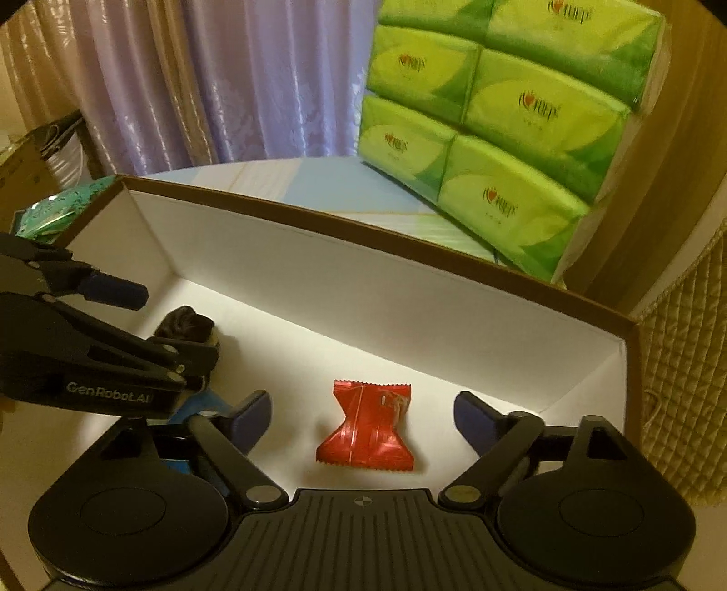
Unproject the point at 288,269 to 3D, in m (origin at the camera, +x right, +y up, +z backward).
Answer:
(-0.043, 0.026, -0.193)

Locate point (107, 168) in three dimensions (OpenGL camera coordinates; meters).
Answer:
(-1.152, 0.655, -1.098)

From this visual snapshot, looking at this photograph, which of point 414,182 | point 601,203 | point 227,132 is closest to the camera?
point 601,203

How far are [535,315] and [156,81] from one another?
1.39 metres

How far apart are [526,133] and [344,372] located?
221 mm

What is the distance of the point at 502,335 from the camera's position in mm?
157

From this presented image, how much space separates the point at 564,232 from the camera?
0.691 feet

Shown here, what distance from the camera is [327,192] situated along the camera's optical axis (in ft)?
1.14

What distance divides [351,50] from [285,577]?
1.21 m

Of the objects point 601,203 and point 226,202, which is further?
point 601,203

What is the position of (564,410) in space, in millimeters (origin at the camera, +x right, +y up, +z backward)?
(113, -54, -162)

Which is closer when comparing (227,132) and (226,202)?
(226,202)

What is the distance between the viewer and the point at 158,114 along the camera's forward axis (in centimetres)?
95.0

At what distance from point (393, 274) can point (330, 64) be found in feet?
3.62

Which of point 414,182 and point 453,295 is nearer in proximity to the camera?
point 453,295

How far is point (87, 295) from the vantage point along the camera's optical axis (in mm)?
146

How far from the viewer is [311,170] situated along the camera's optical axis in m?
0.37

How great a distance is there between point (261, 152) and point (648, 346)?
1.43 metres

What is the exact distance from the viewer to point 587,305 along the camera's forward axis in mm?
122

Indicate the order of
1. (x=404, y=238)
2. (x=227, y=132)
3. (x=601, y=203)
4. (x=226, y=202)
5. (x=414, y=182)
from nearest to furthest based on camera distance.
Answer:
1. (x=404, y=238)
2. (x=226, y=202)
3. (x=601, y=203)
4. (x=414, y=182)
5. (x=227, y=132)

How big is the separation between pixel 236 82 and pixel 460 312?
49.27 inches

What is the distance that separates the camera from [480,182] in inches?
10.02

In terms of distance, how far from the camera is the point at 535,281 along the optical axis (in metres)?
0.13
